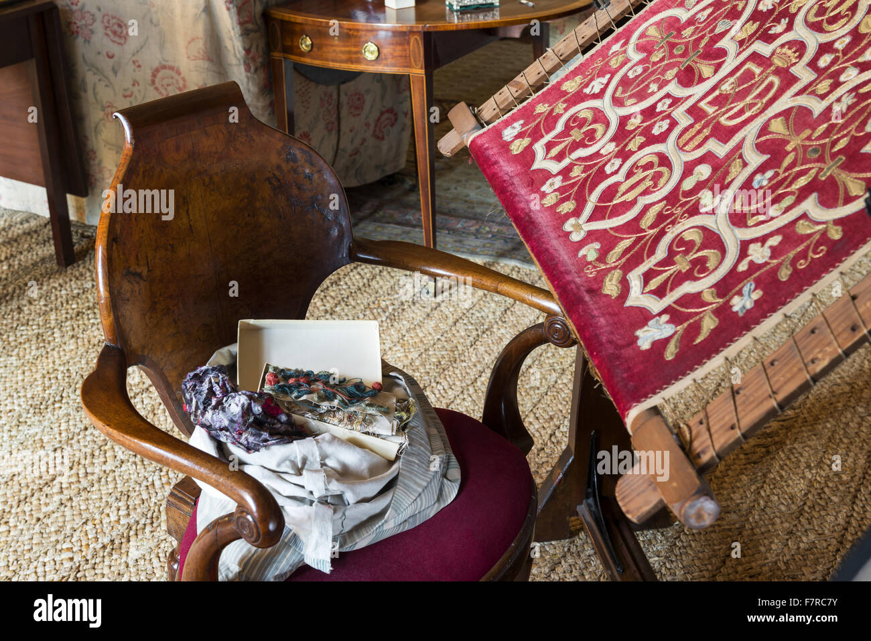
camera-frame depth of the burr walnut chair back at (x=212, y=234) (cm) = 171
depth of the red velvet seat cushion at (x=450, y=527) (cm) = 156
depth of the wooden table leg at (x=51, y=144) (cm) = 292
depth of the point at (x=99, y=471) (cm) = 230
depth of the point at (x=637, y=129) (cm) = 160
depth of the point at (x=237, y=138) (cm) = 172
